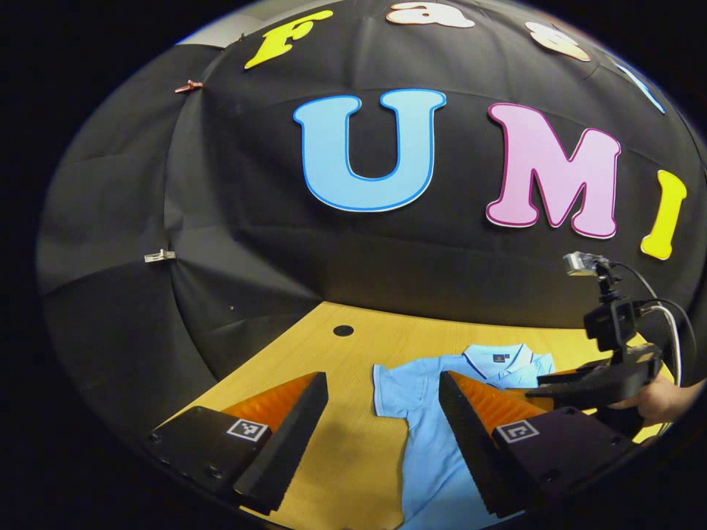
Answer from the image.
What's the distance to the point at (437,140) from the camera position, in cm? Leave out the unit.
37.0
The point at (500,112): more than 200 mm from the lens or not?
yes
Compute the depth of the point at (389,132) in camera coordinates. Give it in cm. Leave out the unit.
39.5
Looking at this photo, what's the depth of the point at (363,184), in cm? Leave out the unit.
45.9
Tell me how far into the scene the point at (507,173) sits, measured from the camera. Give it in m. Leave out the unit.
0.345
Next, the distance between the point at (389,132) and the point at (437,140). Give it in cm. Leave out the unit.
9.5
